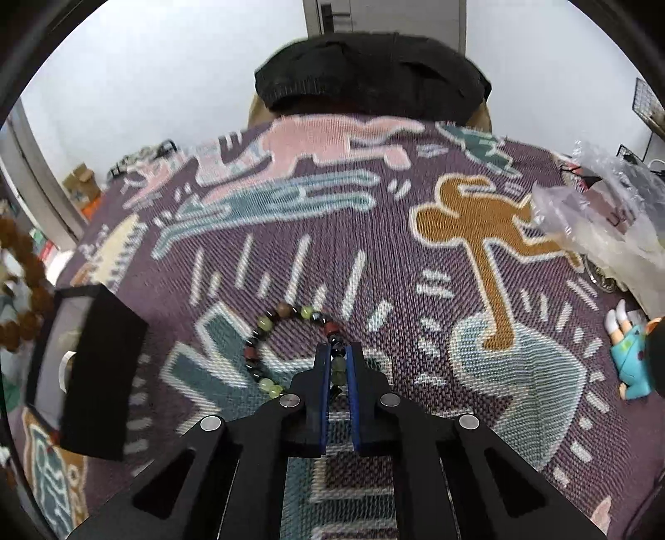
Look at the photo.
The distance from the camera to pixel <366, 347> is 0.14 meters.
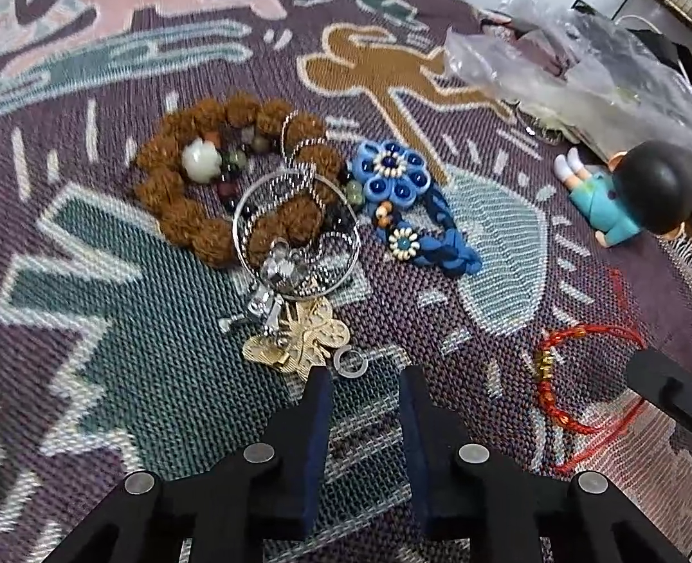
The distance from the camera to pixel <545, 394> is 0.16 meters.
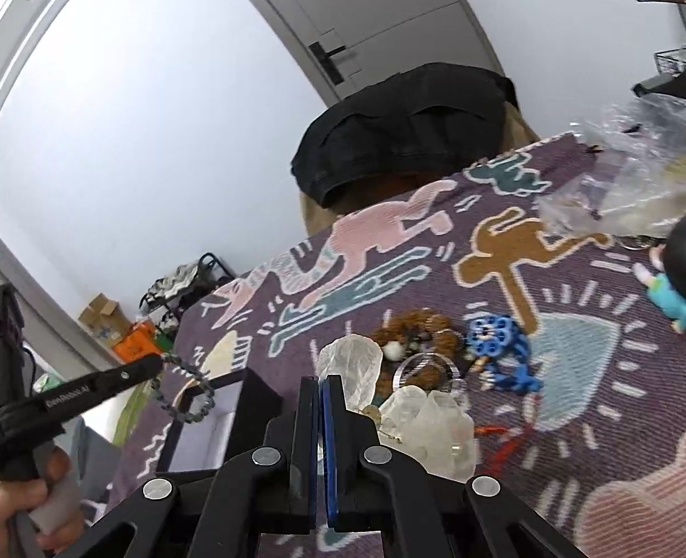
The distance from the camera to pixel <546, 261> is 0.30 meters.
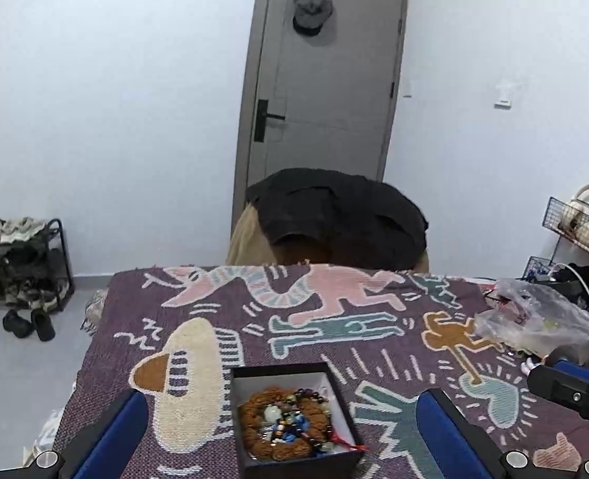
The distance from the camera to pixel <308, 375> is 0.31 meters.
